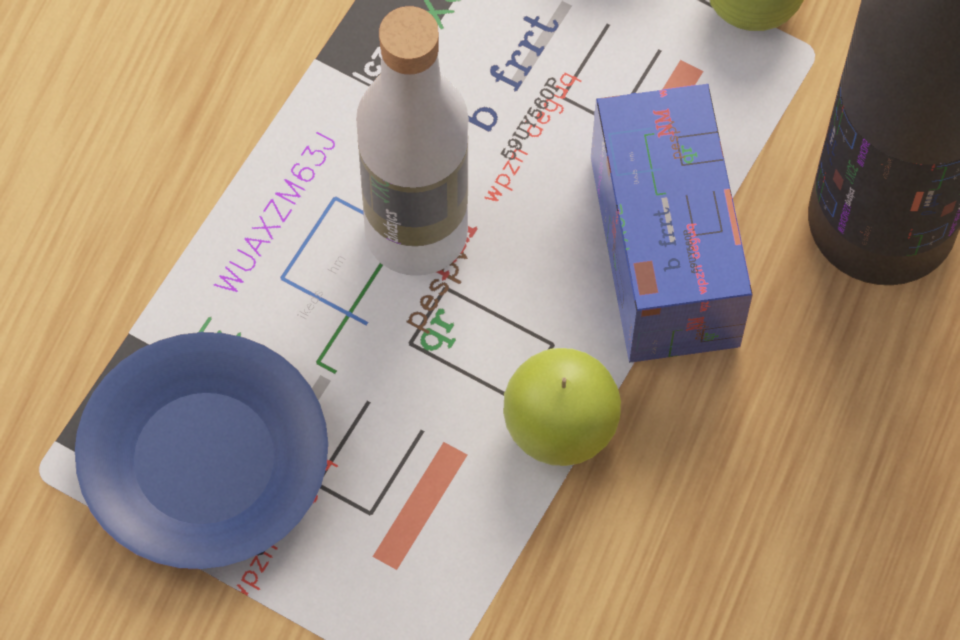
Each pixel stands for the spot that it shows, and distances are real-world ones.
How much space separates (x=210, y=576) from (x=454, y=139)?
27.8 centimetres

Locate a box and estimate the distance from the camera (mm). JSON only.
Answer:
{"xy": [670, 223], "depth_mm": 1533}

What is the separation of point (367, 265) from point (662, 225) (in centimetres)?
18.2

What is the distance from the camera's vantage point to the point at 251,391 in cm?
156.4

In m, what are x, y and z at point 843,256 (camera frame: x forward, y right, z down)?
(1.589, 0.208, -0.036)

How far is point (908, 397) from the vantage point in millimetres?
1575

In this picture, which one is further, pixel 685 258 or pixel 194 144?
pixel 194 144

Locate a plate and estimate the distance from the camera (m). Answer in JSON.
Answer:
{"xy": [201, 450], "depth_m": 1.554}

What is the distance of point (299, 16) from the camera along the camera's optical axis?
1671 millimetres

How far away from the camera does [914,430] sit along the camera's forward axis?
5.140ft

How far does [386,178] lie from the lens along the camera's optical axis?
1495 millimetres

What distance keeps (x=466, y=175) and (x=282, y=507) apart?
0.209 metres

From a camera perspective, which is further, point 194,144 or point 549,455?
point 194,144

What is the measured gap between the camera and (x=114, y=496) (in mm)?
1534

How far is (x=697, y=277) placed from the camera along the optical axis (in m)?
1.520

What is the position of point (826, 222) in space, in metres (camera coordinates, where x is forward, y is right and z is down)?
(1.578, 0.197, -0.055)

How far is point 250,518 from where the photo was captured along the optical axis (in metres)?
1.534

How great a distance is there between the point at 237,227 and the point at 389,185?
0.147m
